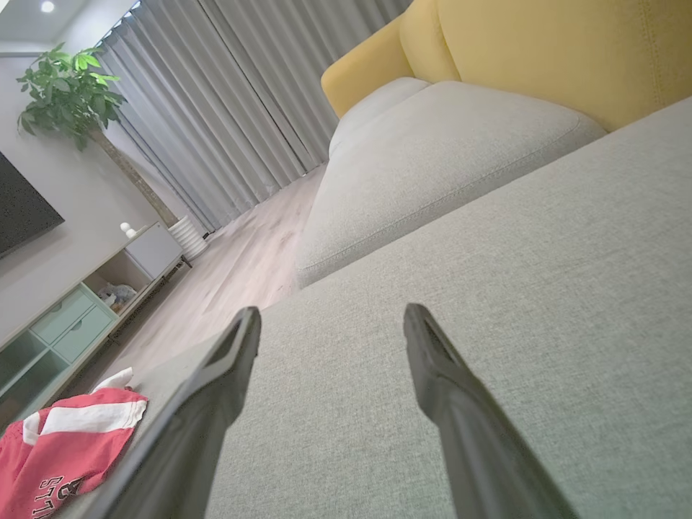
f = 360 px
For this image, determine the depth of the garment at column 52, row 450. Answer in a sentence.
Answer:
The distance from the camera to the garment at column 52, row 450 is 34.9 cm.
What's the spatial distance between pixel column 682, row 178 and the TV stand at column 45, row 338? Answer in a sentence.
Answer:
The distance from pixel column 682, row 178 to the TV stand at column 45, row 338 is 245.2 cm.
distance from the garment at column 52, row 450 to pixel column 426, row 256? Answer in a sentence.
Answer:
A string stretched from the garment at column 52, row 450 to pixel column 426, row 256 would measure 45.5 cm.
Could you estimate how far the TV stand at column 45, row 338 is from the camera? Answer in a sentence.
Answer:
In this image, the depth of the TV stand at column 45, row 338 is roughly 178.0 cm.
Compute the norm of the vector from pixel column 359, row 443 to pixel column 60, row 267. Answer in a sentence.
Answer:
In the real scene, pixel column 359, row 443 and pixel column 60, row 267 are separated by 298.0 cm, point to point.
